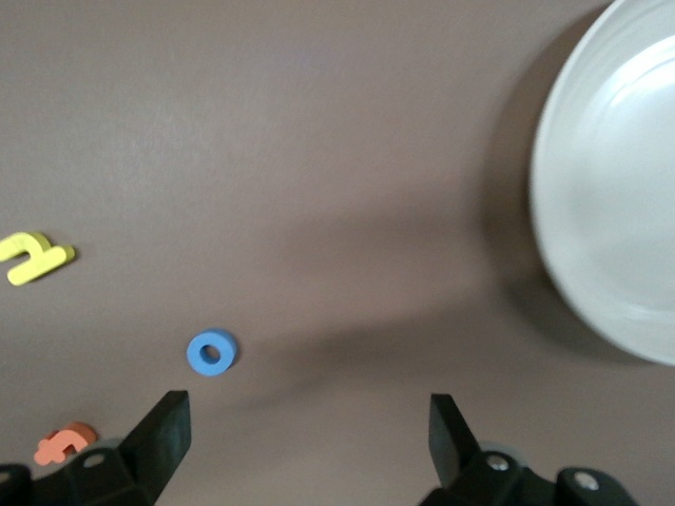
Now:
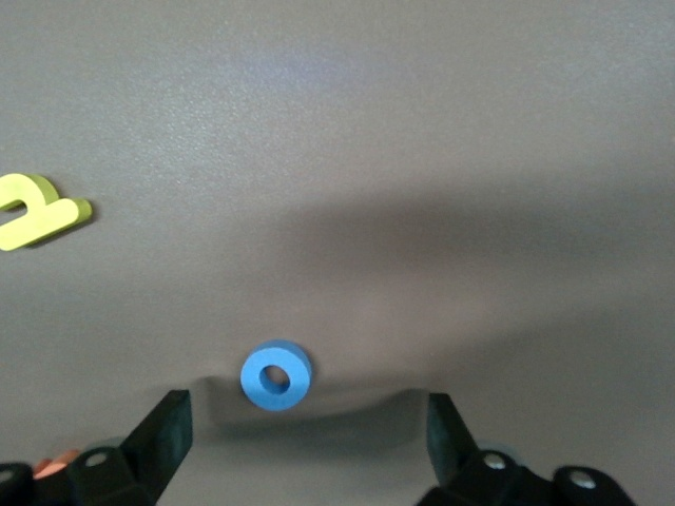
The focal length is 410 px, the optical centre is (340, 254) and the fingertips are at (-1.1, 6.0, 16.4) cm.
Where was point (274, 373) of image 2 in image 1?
[210, 350]
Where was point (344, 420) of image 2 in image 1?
[261, 378]
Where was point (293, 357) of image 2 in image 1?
[222, 339]
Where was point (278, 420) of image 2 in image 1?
[214, 381]
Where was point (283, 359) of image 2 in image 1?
[215, 340]
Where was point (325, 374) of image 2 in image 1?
[247, 348]
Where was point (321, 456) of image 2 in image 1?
[248, 405]
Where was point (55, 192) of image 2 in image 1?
[48, 243]
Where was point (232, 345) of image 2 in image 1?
[180, 334]
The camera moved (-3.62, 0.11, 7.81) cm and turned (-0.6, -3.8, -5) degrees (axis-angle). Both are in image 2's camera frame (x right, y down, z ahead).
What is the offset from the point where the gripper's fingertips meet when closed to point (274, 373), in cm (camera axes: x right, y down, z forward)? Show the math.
Same point in image 1: (210, 350)
Lens distortion: small
Corrected for the turn = (210, 350) rotated by (0.6, 3.8, 5) degrees = (232, 333)
Disparity in x = 232 - 274 = -42 px
Pixels from centre = 232 - 340 = -108 px
Depth = (focal length * move right - pixels from centre * move ahead) / disparity = (410 * (-3.62) - (-108) * 7.81) / (-42) = (-1484.2 - (-843.48)) / (-42) = -640.72 / (-42) = 15.3 cm
Right of the camera = (x - centre x) * depth / focal length = (274 - 340) * 15.3 / 410 = -2.5 cm
Down from the camera = (y - centre y) * depth / focal length = (373 - 254) * 15.3 / 410 = 4.4 cm
Offset = (right, down, depth) - fingertips = (-2.5, 4.4, 15.3) - (-1.1, 6.0, 16.4) = (-1.4, -1.6, -1.1) cm
Between the fingers? maybe
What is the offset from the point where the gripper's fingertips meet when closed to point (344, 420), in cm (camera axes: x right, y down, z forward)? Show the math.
Same point in image 1: (261, 378)
Lens distortion: small
Corrected for the turn = (261, 378) rotated by (0.6, 3.8, 5) degrees = (279, 366)
Disparity in x = 279 - 344 = -65 px
Pixels from centre = 279 - 340 = -61 px
Depth = (focal length * move right - pixels from centre * move ahead) / disparity = (410 * (-3.62) - (-61) * 7.81) / (-65) = (-1484.2 - (-476.41)) / (-65) = -1007.79 / (-65) = 15.5 cm
Right of the camera = (x - centre x) * depth / focal length = (344 - 340) * 15.5 / 410 = 0.2 cm
Down from the camera = (y - centre y) * depth / focal length = (420 - 254) * 15.5 / 410 = 6.3 cm
Offset = (right, down, depth) - fingertips = (0.2, 6.3, 15.5) - (-1.1, 6.0, 16.4) = (1.3, 0.3, -0.9) cm
Between the fingers? yes
